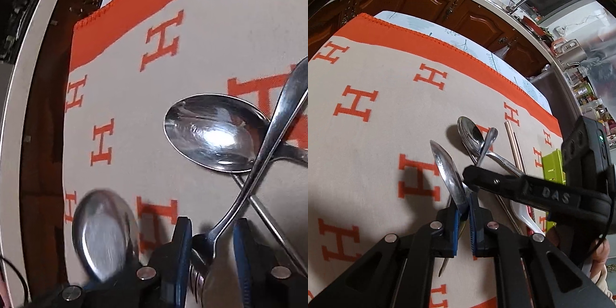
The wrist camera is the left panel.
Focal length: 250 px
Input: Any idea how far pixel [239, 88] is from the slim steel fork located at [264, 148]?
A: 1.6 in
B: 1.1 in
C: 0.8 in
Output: A
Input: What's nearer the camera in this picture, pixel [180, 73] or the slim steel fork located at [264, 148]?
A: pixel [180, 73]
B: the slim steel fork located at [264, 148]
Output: B
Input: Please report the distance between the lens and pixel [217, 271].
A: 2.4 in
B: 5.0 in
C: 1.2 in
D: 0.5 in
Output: B
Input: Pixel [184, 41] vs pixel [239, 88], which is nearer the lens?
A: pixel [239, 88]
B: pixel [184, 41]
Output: A
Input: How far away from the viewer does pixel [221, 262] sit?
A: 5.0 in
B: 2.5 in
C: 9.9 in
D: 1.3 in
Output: A
